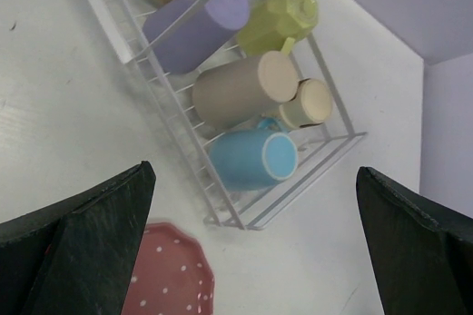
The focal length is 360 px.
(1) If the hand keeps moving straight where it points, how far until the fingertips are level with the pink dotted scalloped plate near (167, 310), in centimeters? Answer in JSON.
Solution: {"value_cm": 2.6}
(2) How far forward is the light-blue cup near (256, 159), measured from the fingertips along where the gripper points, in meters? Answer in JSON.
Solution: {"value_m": 0.155}
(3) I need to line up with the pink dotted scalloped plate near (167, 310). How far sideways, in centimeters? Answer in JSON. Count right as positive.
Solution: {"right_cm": -12.3}
